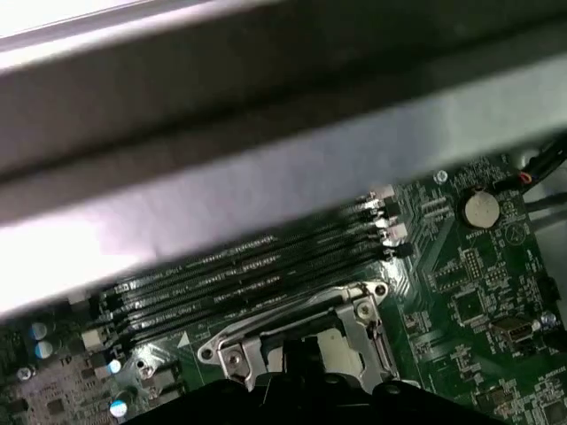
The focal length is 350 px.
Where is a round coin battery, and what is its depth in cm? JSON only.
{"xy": [483, 209], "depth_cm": 18.6}
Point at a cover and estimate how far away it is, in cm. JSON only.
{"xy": [291, 321], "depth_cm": 17.6}
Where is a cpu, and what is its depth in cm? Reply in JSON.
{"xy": [341, 351], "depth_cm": 17.4}
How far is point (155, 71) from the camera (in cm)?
2.8
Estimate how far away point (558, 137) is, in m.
0.211
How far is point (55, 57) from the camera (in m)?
0.028
